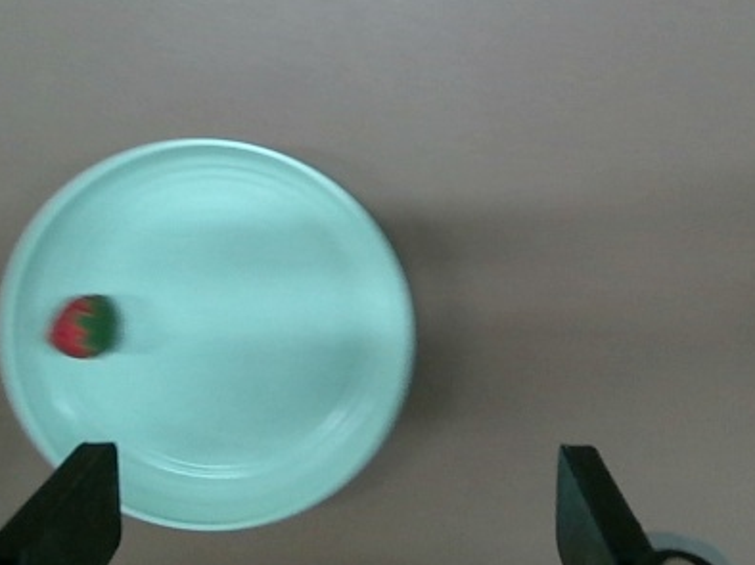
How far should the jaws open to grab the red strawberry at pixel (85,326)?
3.0 cm
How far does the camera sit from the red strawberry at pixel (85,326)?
35.3 cm
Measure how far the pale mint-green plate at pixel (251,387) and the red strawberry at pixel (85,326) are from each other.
8.9 cm
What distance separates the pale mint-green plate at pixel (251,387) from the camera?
38.6 cm
